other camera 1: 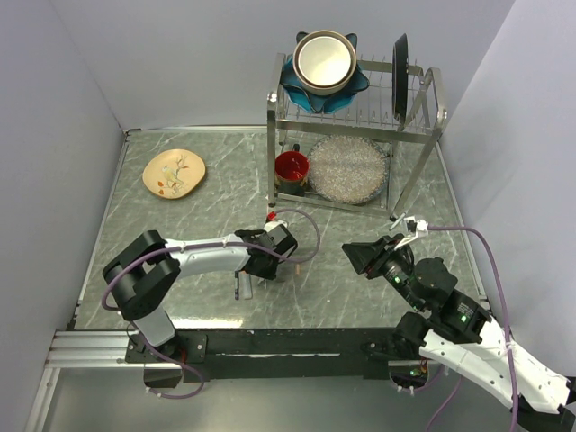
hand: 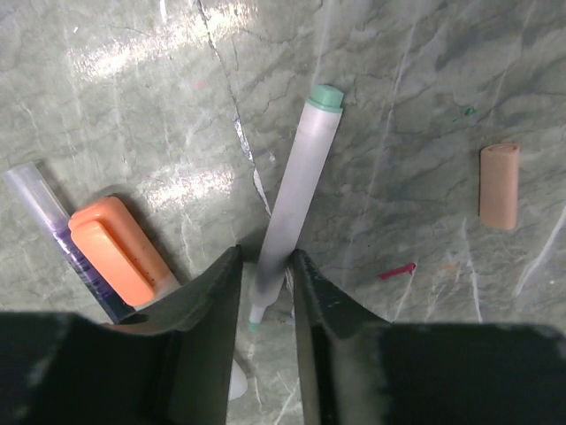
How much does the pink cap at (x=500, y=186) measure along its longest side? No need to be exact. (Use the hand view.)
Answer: My estimate is 3 cm.
